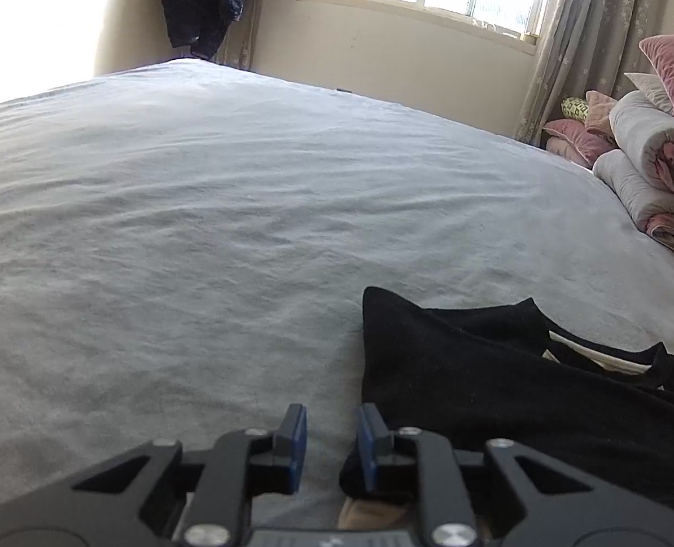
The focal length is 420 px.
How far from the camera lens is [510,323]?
278 millimetres

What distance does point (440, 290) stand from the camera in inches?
12.72

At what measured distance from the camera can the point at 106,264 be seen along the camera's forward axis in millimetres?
264

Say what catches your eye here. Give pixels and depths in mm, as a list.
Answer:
- grey bed (166, 232): 316 mm
- black garment (533, 413): 203 mm

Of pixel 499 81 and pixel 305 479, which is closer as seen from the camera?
pixel 305 479

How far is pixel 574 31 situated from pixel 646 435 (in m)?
2.24

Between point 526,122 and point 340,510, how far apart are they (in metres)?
2.23

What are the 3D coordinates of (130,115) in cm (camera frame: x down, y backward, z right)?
(-28.4, -64.1, -35.7)

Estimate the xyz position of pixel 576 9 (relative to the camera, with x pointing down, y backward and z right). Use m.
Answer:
(-1.395, -1.594, 1.220)

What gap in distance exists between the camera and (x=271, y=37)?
2186mm

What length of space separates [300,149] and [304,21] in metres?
2.00

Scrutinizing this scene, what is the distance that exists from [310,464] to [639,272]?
54.9cm

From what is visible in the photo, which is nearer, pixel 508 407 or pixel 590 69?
pixel 508 407

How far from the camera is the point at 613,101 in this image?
1.41 meters

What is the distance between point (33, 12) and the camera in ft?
3.65

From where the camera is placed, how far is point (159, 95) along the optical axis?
2.726 feet

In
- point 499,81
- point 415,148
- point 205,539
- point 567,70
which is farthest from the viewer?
point 499,81

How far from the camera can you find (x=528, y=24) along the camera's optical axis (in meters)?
1.91
